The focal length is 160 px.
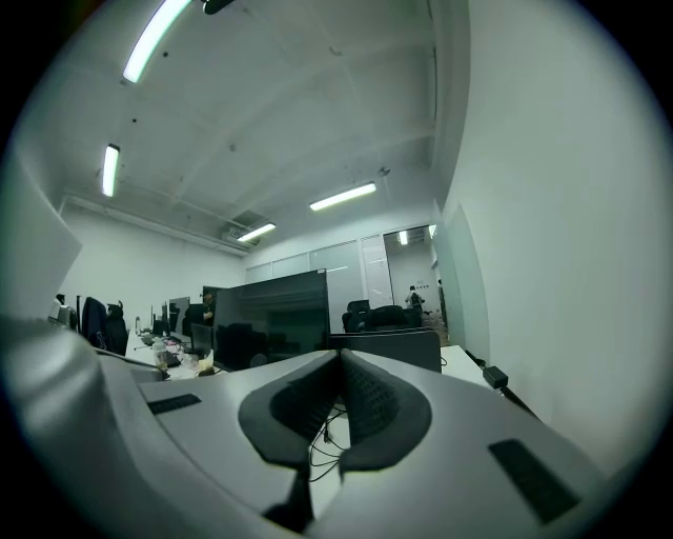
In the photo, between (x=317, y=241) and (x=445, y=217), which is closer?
(x=445, y=217)

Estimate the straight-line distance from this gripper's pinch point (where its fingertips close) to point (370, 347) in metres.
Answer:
0.425

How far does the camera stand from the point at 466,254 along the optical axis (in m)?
2.028

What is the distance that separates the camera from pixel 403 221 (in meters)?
3.257

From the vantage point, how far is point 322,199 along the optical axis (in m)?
2.895

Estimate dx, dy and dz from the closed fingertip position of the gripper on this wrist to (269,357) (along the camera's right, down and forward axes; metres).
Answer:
(-0.242, 0.256, 0.396)

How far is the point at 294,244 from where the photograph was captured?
4.282 m

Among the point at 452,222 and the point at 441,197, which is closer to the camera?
the point at 452,222

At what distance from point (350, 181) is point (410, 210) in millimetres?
1587

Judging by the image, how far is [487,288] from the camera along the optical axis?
1.559 m

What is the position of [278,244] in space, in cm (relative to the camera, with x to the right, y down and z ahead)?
(-183.0, -77.9, 454.5)

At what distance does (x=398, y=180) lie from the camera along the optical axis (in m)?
3.424

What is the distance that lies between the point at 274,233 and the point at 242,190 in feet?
5.375

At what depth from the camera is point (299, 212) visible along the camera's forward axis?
4.390 metres

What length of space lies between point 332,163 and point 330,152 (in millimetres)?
234

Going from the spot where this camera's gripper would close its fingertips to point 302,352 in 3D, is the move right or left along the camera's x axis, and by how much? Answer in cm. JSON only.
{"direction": "left", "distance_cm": 10.9}

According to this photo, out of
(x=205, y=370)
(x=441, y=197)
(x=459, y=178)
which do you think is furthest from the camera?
(x=441, y=197)

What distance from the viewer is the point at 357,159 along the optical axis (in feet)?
9.675

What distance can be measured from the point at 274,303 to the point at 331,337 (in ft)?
0.771

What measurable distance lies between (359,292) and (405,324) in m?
1.992

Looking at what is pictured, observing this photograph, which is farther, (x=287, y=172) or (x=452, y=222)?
(x=287, y=172)

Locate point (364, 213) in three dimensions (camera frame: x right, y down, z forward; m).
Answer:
(0.588, -1.369, 3.633)

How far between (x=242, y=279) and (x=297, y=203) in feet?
10.466

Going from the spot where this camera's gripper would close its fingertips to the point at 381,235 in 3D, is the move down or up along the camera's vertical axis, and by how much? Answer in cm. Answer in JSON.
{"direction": "up", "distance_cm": 83.4}

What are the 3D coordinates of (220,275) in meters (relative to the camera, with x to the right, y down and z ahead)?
(-3.719, 0.137, 4.301)

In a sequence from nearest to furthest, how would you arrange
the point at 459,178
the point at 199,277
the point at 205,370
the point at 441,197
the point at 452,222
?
the point at 205,370 → the point at 459,178 → the point at 452,222 → the point at 441,197 → the point at 199,277

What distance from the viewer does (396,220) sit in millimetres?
3315
